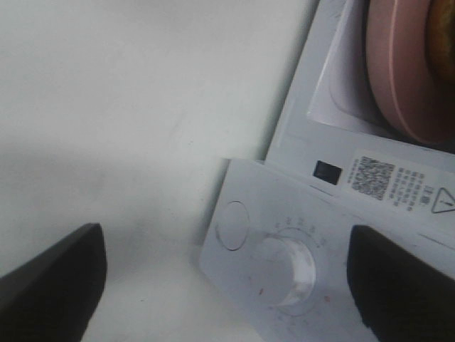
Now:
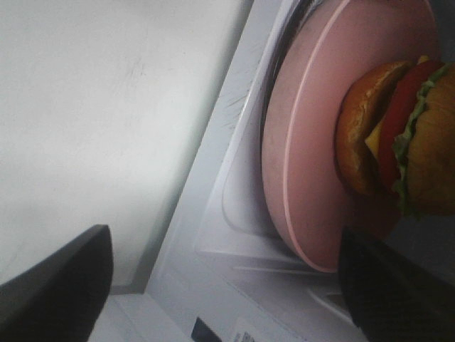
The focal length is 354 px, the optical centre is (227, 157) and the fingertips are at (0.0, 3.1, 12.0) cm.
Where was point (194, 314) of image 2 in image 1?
[314, 159]
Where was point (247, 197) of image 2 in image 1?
[350, 89]
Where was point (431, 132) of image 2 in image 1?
out of view
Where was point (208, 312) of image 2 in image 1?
[327, 154]
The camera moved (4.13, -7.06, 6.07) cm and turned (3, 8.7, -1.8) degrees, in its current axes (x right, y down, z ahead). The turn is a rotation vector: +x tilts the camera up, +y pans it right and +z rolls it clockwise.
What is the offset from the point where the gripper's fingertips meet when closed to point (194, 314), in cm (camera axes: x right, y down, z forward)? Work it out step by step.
Match in image 1: (314, 159)
Lens distortion: small
Corrected for the turn = (314, 159) rotated by (-3, -8.7, 1.8) degrees = (258, 179)
Disparity in y = 179 - 314 = -135 px
Pixels from centre = 179 - 157 = 22 px
Depth = (focal length * move down - pixels from centre * move ahead) / disparity = (354 * (-7.06) - 22 * 6.07) / (-135) = (-2499.24 - 133.54) / (-135) = -2632.78 / (-135) = 19.5 cm
Right of the camera = (x - centre x) * depth / focal length = (194 - 227) * 19.5 / 354 = -1.8 cm
Down from the camera = (y - centre y) * depth / focal length = (314 - 157) * 19.5 / 354 = 8.6 cm
Offset = (right, down, depth) - fingertips = (-1.8, 8.6, 19.5) - (0.0, 3.1, 12.0) = (-1.8, 5.5, 7.5) cm
Between the fingers? no
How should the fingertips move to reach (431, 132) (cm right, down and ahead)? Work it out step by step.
Match in image 1: out of view, so can't triangulate
Estimated depth ≈ 21.8 cm
Right of the camera ≈ 12.4 cm
Down from the camera ≈ -1.5 cm
Offset = (right, down, depth) - fingertips = (12.4, -1.5, 21.8) - (0.0, 3.1, 12.0) = (12.4, -4.6, 9.8) cm
Between the fingers? no
